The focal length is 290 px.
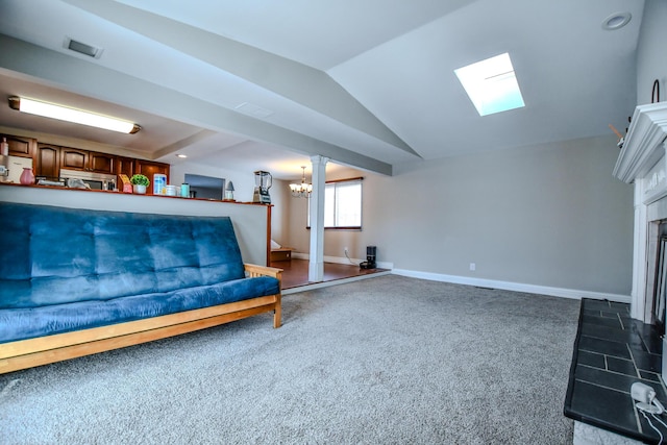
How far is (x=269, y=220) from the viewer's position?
389 centimetres

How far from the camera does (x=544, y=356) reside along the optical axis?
7.23 feet

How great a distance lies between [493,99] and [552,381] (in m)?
3.55

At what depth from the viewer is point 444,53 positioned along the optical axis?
299 centimetres

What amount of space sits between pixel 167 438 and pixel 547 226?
5116mm

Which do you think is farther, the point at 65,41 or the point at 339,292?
the point at 339,292

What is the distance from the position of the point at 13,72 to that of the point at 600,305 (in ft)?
19.3

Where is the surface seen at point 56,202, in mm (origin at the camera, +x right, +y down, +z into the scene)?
(-2307, -165, 2412)

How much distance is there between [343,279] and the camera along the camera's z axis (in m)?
5.01

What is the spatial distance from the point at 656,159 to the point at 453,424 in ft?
7.39

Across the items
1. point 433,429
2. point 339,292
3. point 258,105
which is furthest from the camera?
point 339,292

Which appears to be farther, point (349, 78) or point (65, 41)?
point (349, 78)

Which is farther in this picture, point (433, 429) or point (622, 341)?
point (622, 341)

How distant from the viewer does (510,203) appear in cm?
472

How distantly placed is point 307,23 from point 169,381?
287cm

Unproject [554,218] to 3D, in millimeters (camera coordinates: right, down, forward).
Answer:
(3308, -62, 4320)

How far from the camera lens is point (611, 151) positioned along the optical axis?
155 inches

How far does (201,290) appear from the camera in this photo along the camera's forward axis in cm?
235

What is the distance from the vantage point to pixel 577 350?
2010 mm

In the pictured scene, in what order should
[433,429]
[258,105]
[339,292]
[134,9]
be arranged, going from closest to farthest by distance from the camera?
1. [433,429]
2. [134,9]
3. [258,105]
4. [339,292]

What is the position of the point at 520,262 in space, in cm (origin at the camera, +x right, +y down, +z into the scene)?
(298, 63, 461)

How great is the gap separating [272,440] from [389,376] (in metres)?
0.87

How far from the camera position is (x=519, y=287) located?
15.1ft
